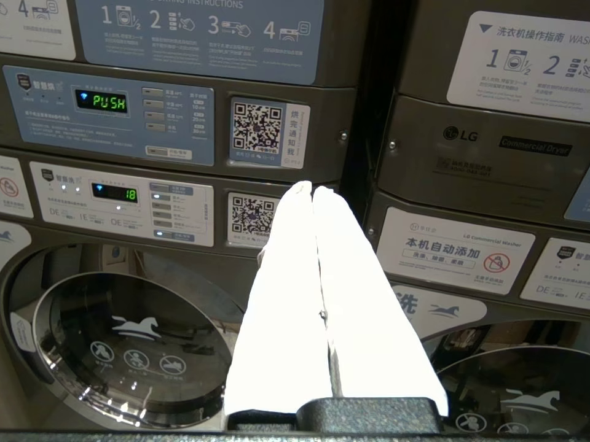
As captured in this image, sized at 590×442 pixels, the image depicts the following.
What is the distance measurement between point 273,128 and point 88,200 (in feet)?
0.991

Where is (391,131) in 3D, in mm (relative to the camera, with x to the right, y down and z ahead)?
(121, -114, 525)

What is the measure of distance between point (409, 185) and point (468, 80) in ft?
0.455

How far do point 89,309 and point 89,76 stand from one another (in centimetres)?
45.0

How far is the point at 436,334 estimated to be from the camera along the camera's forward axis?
0.654 m

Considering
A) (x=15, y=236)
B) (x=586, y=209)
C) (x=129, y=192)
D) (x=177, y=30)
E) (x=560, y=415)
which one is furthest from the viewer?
(x=560, y=415)

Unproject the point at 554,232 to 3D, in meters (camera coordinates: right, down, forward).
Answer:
(0.331, 0.016, 0.535)

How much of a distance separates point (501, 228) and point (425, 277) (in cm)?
12.3

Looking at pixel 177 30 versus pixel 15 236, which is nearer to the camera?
pixel 177 30

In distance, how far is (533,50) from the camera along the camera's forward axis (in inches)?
17.05

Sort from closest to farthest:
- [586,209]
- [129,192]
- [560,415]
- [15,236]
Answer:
[586,209], [129,192], [15,236], [560,415]

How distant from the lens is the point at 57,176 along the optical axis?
574mm

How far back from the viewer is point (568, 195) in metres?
0.505

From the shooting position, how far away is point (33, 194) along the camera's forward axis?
599mm

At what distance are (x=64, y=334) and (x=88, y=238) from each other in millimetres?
299

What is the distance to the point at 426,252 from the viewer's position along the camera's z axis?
0.579 m

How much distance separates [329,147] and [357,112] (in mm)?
61

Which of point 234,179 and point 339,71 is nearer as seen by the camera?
point 339,71

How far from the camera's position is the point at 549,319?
0.608 metres

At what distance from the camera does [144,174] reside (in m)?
0.560

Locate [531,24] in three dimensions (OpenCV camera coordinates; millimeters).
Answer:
(237, -198, 422)

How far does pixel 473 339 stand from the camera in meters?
0.656

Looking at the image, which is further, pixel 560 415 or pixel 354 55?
pixel 560 415
